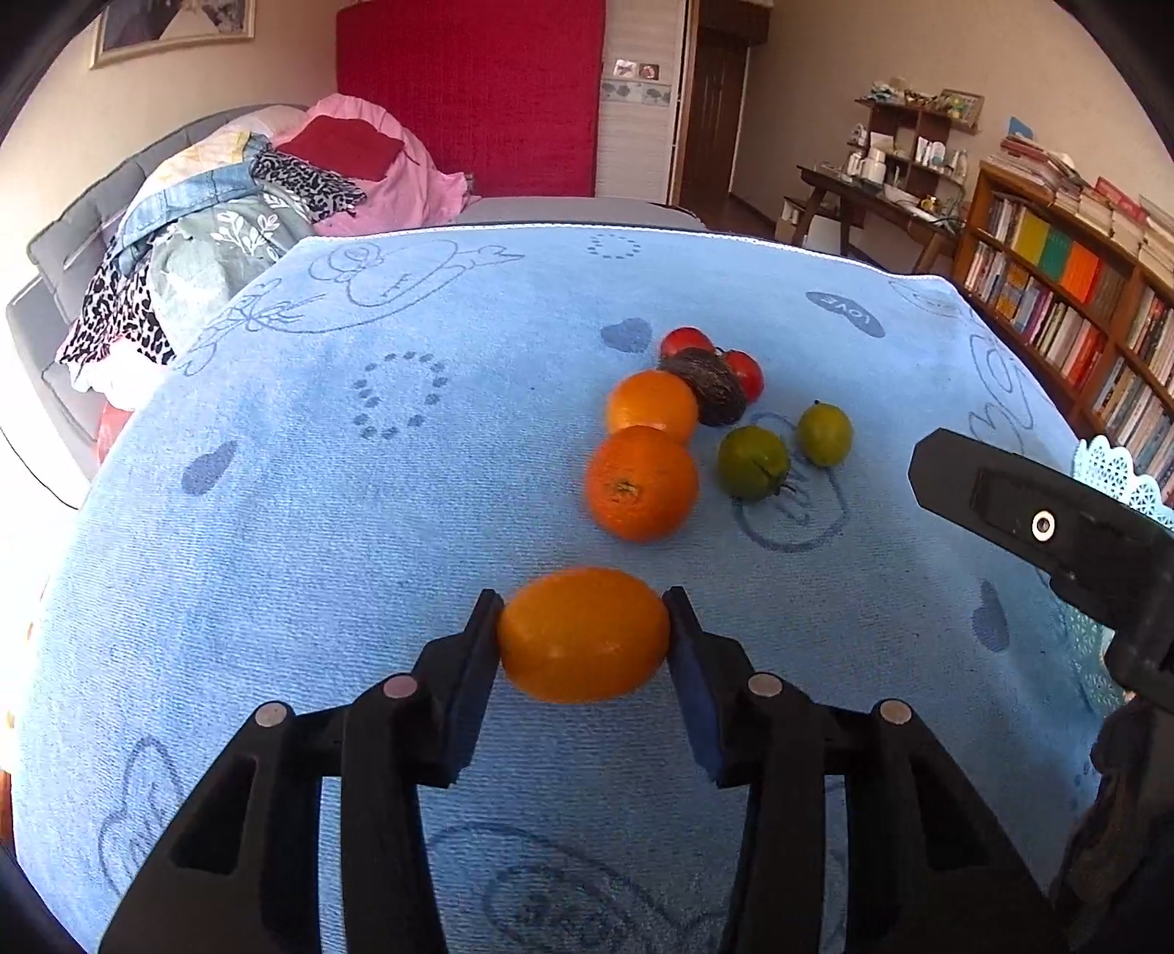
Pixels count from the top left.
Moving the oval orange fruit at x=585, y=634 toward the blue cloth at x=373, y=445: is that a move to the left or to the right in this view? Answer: left
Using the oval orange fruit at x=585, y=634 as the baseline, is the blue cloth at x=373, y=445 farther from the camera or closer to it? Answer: farther
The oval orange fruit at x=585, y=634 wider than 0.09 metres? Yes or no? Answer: no
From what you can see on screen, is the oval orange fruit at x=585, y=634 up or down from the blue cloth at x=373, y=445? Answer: down
